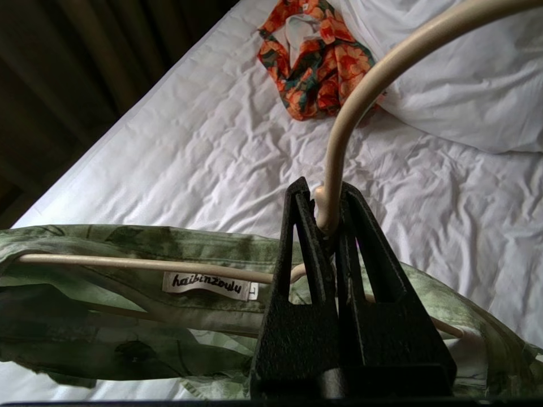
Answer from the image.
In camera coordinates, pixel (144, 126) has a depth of 37.1 inches.
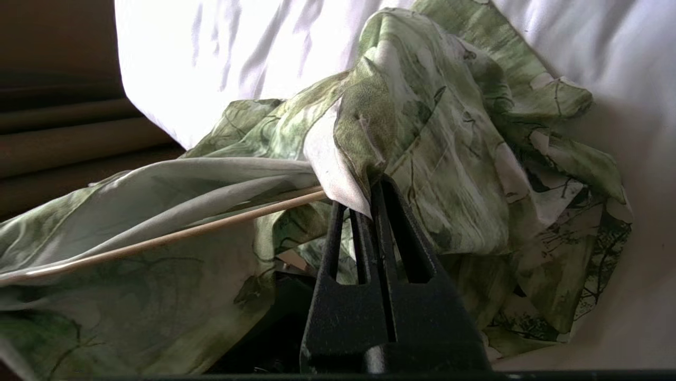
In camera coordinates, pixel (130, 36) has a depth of 22.3 inches.
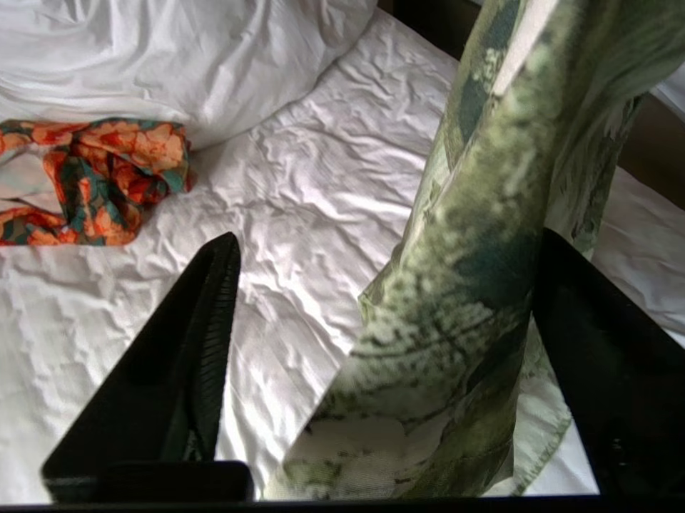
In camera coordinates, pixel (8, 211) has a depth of 31.6 inches.
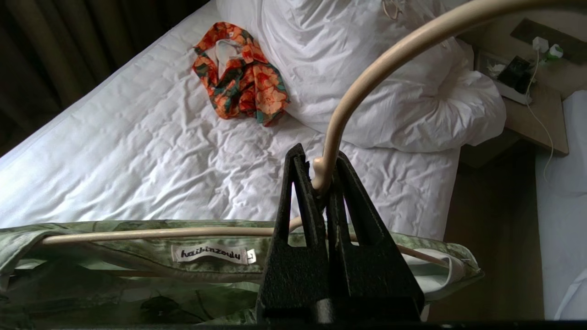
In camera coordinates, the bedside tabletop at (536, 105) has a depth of 55.9 inches.
